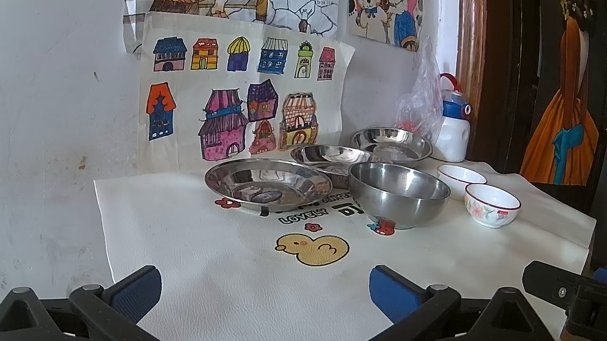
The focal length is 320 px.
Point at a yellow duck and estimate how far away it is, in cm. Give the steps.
Location: (325, 251)
Endpoints: (275, 248), (347, 252)
Size in pixels = sqrt((347 - 275)^2 + (252 - 248)^2) = 72 px
Actual size: about 7.1 cm
Distance from the camera = focal length * actual size / size in pixels = 320 * 7.1 / 72 = 31.6 cm
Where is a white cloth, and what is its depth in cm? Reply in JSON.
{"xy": [236, 295], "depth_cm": 23.9}
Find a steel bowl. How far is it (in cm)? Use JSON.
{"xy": [387, 202], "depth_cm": 32.5}
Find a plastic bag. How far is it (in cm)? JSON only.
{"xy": [418, 110], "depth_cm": 62.9}
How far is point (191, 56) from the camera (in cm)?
43.2
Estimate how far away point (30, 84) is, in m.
0.33
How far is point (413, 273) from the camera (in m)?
0.27
